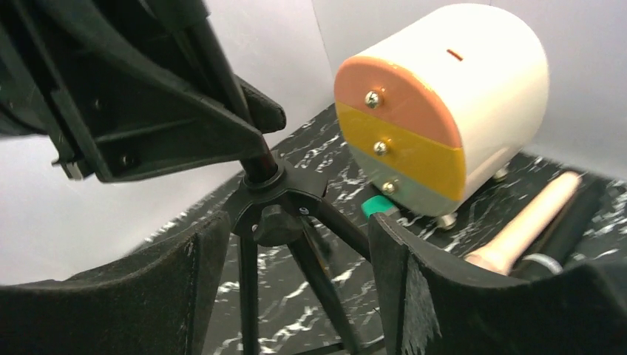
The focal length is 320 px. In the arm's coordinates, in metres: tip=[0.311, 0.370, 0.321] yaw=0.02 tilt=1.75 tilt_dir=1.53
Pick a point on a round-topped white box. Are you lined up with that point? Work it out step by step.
Round-topped white box: pixel (444, 97)
Going straight down, the gripper lands: below the picture
Offset right in the picture ≈ 0.123 m
Offset up in the picture ≈ 0.197 m
Picture right, in the arm's axes = (cos(yaw), sin(yaw)) = (cos(0.02), sin(0.02)) = (1.000, 0.020)
Picture up, in the arm's axes = (-sin(yaw), cos(yaw)) = (-0.020, 1.000)
Move = offset right × picture right + offset up × picture up = 0.123 × (1.000, 0.020) + 0.197 × (-0.020, 1.000) = (0.119, 0.199) m
New position = tip + move = (0.311, 0.370) + (0.119, 0.199) = (0.430, 0.569) m
Length of the move = √(0.119² + 0.199²) = 0.232 m
Lined up (within 0.02 m)? 0.232 ≥ 0.02, so no
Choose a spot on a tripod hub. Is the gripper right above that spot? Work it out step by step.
Tripod hub: pixel (276, 220)
Going straight down, the gripper lands: below the picture
Offset right in the picture ≈ -0.017 m
Offset up in the picture ≈ 0.013 m
Picture right, in the arm's axes = (cos(yaw), sin(yaw)) = (cos(0.02), sin(0.02)) = (1.000, 0.020)
Picture up, in the arm's axes = (-sin(yaw), cos(yaw)) = (-0.020, 1.000)
Move = offset right × picture right + offset up × picture up = -0.017 × (1.000, 0.020) + 0.013 × (-0.020, 1.000) = (-0.017, 0.013) m
New position = tip + move = (0.311, 0.370) + (-0.017, 0.013) = (0.294, 0.383) m
Length of the move = √((-0.017)² + 0.013²) = 0.021 m
Lined up (within 0.02 m)? 0.021 ≥ 0.02, so no
